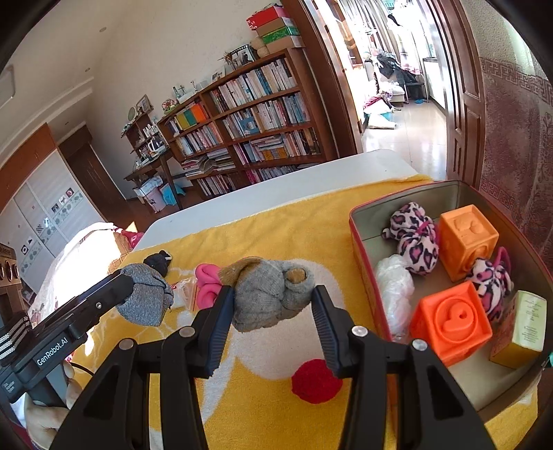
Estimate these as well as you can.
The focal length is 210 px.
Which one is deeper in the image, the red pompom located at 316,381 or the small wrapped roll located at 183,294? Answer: Measured from the camera, the farther of the small wrapped roll located at 183,294 and the red pompom located at 316,381 is the small wrapped roll.
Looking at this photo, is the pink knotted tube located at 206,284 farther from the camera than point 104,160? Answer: No.
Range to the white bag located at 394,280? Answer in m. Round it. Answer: The distance between the lens and the white bag located at 394,280 is 0.16 m.
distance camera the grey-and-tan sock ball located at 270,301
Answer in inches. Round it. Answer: The estimated depth of the grey-and-tan sock ball located at 270,301 from the camera is 4 in.
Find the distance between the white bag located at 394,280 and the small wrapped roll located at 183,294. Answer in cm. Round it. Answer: The segment joining the white bag located at 394,280 and the small wrapped roll located at 183,294 has a length of 27 cm.
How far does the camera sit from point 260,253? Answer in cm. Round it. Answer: The range from the camera to point 260,253 is 33 cm.
